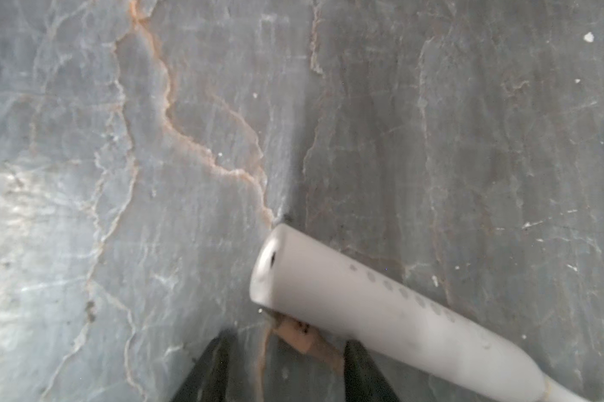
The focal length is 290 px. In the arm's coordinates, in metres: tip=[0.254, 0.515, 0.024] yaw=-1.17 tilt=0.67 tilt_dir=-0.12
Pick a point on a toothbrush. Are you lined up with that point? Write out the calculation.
Toothbrush: at (375, 319)
Going straight down, the gripper lands at: (290, 351)
Error right in the picture ≈ 0.020 m
Error up in the picture ≈ 0.012 m
Picture right, in the arm's axes = (cos(yaw), sin(yaw)) = (cos(-1.17), sin(-1.17)) = (0.390, -0.921)
Picture up, in the arm's axes = (-sin(yaw), cos(yaw)) = (0.921, 0.390)
Move = error right × picture right + error up × picture up = 0.020 × (0.390, -0.921) + 0.012 × (0.921, 0.390) = (0.019, -0.014) m
Target = tip + move = (0.254, 0.515) + (0.019, -0.014) = (0.273, 0.501) m
Length of the move = √(0.019² + (-0.014)²) = 0.024 m
Lined up (within 0.02 m)? 0.024 ≥ 0.02, so no
